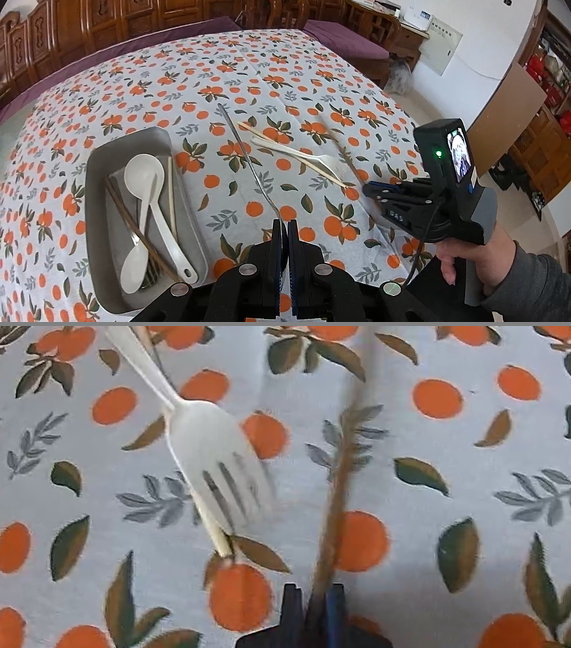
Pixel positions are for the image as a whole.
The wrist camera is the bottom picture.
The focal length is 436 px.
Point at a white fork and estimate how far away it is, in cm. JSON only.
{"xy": [202, 432], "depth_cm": 14.2}
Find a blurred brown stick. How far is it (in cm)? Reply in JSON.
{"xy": [342, 468], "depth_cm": 15.5}
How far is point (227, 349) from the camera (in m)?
0.19
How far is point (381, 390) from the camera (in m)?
0.17
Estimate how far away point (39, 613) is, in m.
0.13
